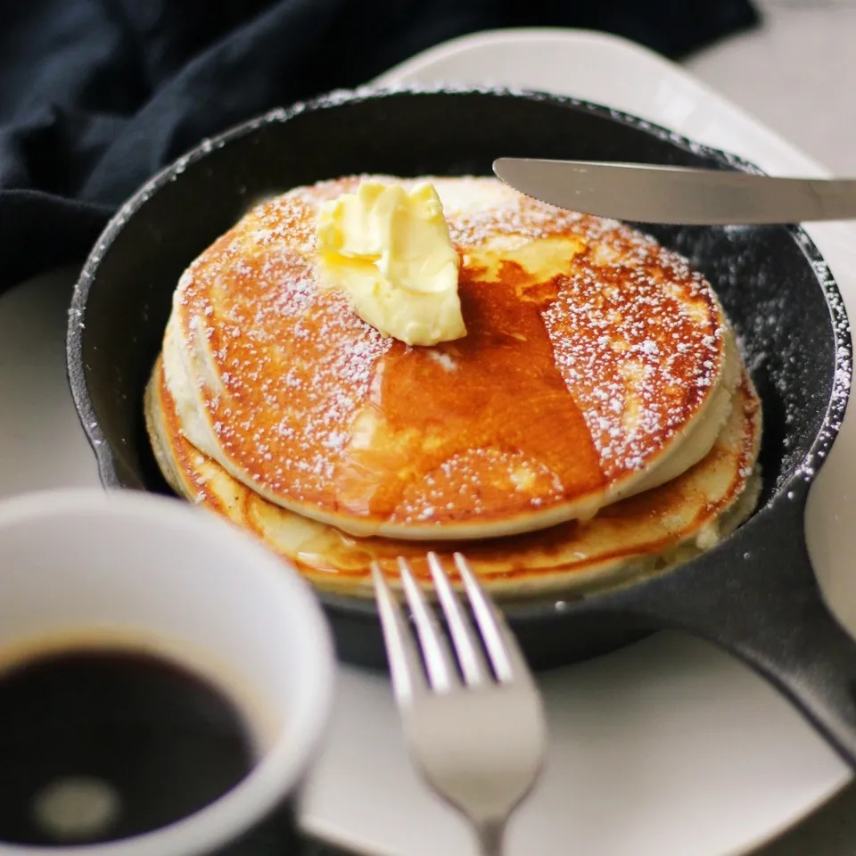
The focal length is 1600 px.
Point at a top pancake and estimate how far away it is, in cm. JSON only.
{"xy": [471, 404], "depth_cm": 34.7}
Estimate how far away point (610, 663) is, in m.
0.354
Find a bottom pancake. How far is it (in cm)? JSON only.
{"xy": [497, 559], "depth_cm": 33.5}
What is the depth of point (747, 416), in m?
0.376
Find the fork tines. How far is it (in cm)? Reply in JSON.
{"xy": [438, 640], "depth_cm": 30.1}
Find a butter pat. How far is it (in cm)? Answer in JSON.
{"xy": [394, 261], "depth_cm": 35.5}
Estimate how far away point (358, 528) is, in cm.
33.4
